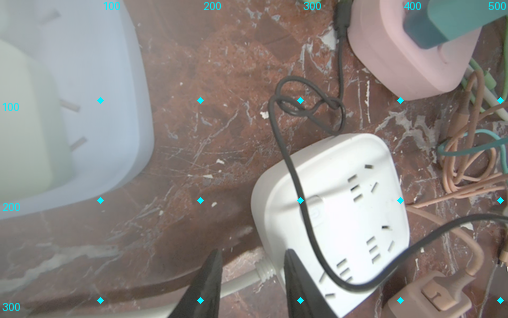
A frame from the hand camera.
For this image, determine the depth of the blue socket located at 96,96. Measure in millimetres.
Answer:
About 69 millimeters.
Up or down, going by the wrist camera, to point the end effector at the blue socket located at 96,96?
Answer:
Up.
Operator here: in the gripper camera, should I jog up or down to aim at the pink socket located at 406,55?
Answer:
Up.
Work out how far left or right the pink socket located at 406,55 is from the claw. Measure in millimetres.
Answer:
104 millimeters to the right.
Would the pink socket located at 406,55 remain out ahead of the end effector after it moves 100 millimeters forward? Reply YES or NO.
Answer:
NO.
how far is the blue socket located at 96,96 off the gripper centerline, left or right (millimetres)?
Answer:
60 millimeters to the left.
